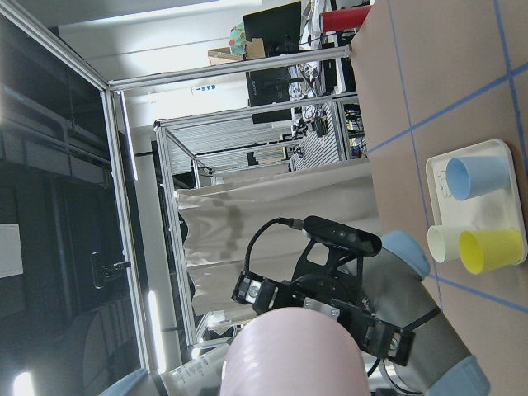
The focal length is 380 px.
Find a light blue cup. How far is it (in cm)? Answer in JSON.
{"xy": [473, 176], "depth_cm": 63.0}
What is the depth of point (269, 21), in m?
2.093
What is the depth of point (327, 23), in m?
1.284
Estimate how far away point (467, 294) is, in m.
0.861
